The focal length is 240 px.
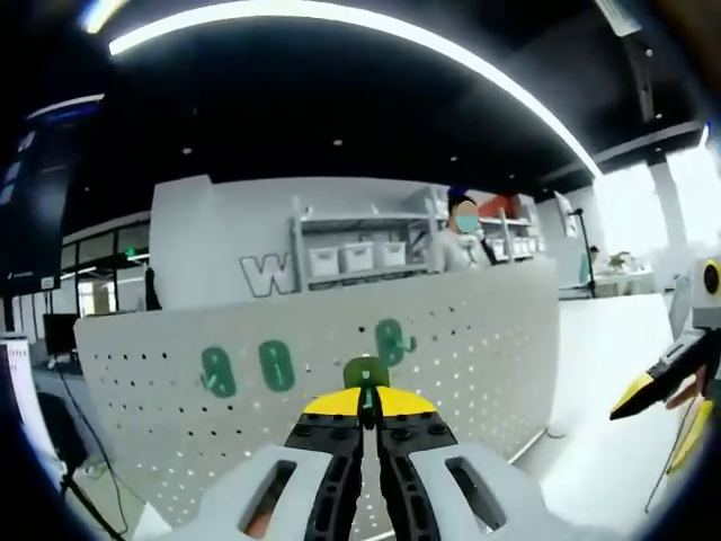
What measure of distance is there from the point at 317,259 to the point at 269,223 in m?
0.916

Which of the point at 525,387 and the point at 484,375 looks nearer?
the point at 484,375

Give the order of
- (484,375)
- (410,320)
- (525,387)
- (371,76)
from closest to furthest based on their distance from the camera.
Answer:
(410,320)
(484,375)
(525,387)
(371,76)

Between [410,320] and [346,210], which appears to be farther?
[346,210]

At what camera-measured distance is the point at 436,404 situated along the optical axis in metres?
0.228

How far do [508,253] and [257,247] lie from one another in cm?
345.3

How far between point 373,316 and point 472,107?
2771mm

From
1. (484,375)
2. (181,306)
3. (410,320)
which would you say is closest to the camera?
(410,320)

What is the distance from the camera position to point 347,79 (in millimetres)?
1497

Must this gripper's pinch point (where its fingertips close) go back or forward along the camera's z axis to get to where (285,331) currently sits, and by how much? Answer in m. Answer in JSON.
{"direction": "forward", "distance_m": 0.060}

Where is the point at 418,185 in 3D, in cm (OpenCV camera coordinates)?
(81.2, -136.8, 339.6)

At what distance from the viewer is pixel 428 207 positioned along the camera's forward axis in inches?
102.21

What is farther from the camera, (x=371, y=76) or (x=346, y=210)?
(x=346, y=210)

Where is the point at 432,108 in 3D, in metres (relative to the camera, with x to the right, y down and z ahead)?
(0.686, -1.706, 1.950)

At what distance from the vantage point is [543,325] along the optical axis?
12.56 inches

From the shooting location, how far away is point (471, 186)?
140.70 inches

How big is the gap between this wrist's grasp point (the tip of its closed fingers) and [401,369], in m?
0.108

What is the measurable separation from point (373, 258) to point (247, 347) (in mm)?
2168

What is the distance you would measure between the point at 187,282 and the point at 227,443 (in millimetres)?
2593

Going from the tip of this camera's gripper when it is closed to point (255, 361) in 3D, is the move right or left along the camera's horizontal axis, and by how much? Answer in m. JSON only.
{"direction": "left", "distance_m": 0.087}

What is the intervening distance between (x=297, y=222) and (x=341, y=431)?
7.032 ft

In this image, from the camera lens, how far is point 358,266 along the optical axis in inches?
86.81

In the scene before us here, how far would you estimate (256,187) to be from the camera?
98.31 inches

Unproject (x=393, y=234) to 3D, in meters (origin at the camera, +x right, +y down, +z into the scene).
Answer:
(0.371, -0.524, 3.050)

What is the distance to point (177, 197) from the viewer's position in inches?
80.83

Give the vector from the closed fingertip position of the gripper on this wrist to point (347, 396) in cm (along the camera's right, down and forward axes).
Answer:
(-0.5, 0.3, -2.7)

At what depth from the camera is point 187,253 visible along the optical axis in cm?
208.7
